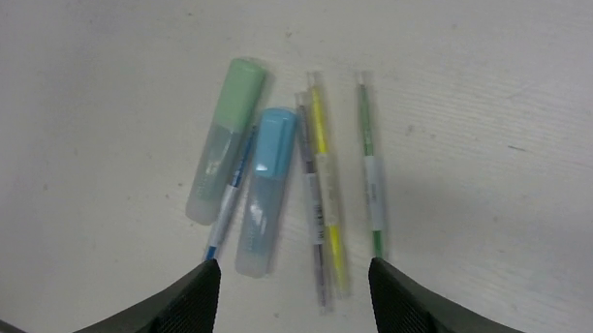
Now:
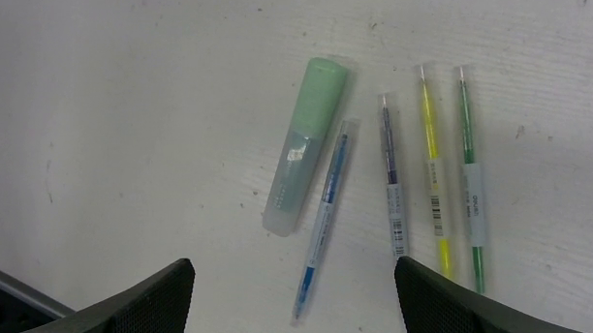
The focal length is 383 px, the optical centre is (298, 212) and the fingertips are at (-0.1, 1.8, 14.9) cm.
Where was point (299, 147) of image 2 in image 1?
[222, 139]
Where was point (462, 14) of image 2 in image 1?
[361, 29]
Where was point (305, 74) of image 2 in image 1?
[228, 72]
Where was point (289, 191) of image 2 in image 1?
[210, 180]
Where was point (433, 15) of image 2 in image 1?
[338, 29]
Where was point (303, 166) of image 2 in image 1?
[225, 156]
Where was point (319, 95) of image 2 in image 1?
[239, 91]
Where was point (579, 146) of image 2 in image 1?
[455, 143]
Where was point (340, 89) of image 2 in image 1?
[259, 87]
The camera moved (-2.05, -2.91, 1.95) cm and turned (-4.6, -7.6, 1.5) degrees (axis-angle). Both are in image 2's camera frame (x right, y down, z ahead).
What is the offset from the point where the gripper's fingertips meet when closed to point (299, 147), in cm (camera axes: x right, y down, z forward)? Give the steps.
In image 1: (222, 139)
Lens distortion: small
With the camera's turn undone = (222, 139) rotated by (4.6, 7.6, -1.5) degrees = (271, 110)
Shift in y = 110 - 147 = -37 px
Pixels from centre = 110 - 212 = -102 px
Depth = (focal length * move down - pixels from centre * move ahead) / shift = (383 * (-2.91) - (-102) * 1.95) / (-37) = (-1114.53 - (-198.9)) / (-37) = -915.63 / (-37) = 24.7 cm
Right of the camera = (x - centre x) * depth / focal length = (299 - 298) * 24.7 / 383 = 0.1 cm
Down from the camera = (y - centre y) * depth / focal length = (147 - 212) * 24.7 / 383 = -4.2 cm
Offset = (right, down, depth) - fingertips = (0.1, -4.2, 24.7) - (-0.1, 1.8, 14.9) = (0.2, -6.0, 9.8) cm
If I closed now, would that point be between the fingertips? no
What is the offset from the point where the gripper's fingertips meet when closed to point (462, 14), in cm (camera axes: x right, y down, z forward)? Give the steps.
In image 1: (361, 29)
Lens distortion: small
With the camera's turn undone = (361, 29) rotated by (4.6, 7.6, -1.5) degrees = (413, -19)
Shift in x = 413 - 462 = -49 px
Pixels from centre = 413 - 298 = 115 px
Depth = (focal length * move right - pixels from centre * move ahead) / shift = (383 * (-2.05) - 115 * 1.95) / (-49) = (-785.15 - 224.25) / (-49) = -1009.4 / (-49) = 20.6 cm
Right of the camera ~ 9.0 cm
Down from the camera ~ -10.8 cm
Offset = (right, down, depth) - fingertips = (9.0, -10.8, 20.6) - (-0.1, 1.8, 14.9) = (9.1, -12.6, 5.7) cm
If I closed now, would that point be between the fingertips? no
